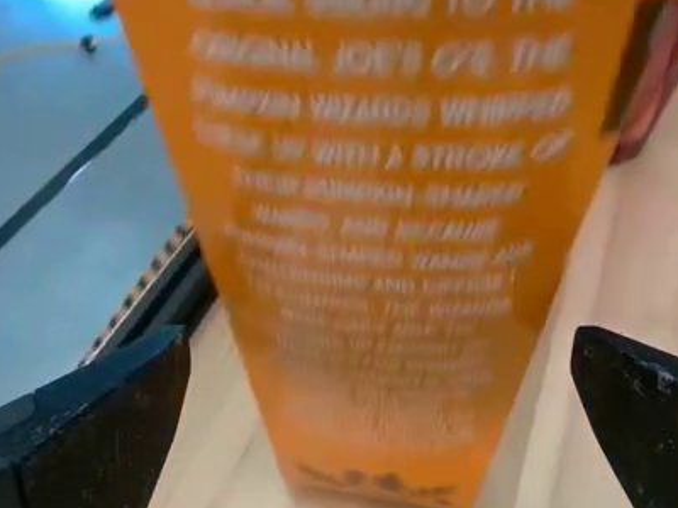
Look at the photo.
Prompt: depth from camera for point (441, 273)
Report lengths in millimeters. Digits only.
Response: 102

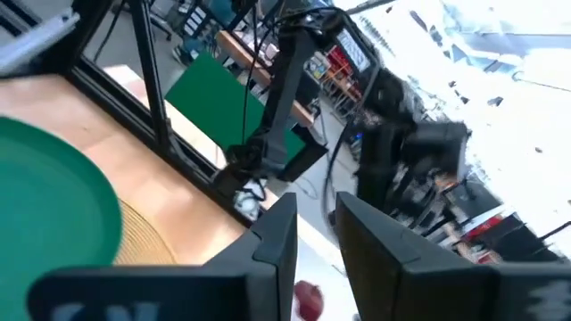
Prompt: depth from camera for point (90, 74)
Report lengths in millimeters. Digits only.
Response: 525

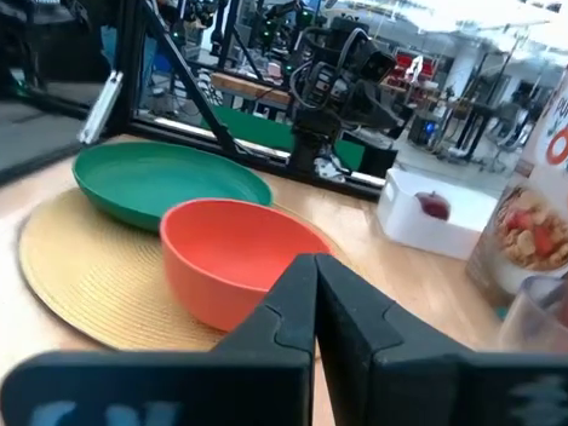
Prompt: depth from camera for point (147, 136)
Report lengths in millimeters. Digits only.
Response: 743

